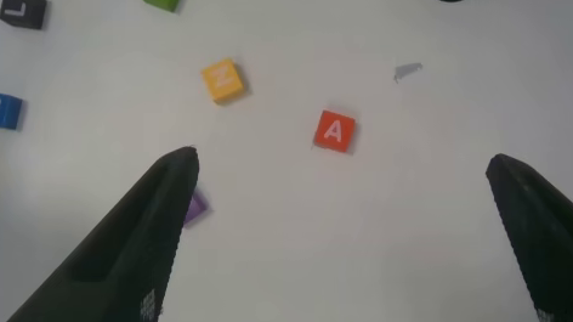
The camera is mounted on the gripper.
Prompt: In a left-right flipped copy of this picture, which side would the yellow tile at pixel column 221, row 74 be on relative to the block at pixel column 24, row 5, right or left?
Response: left

Prompt: For the block at pixel column 24, row 5 to come early in a sideways sweep across the picture, which side should the sweep start on, right or left?
Response: left

Prompt: After turning the picture upside down, would the yellow tile at pixel column 221, row 74 end up nearer the top edge than the block at pixel column 24, row 5?
Response: yes

